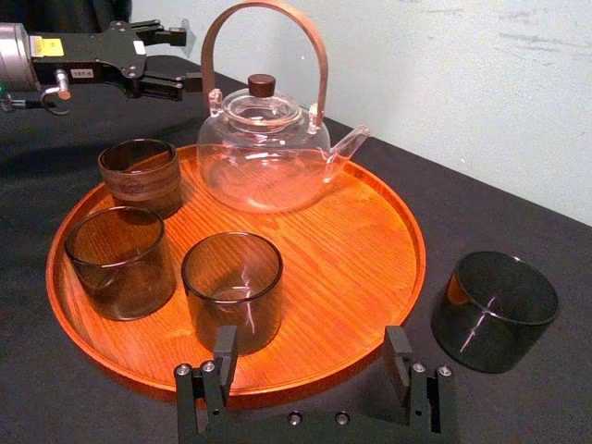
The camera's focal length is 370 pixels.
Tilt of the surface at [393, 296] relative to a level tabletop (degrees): 1
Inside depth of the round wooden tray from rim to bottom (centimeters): 1.6
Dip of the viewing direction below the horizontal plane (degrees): 38
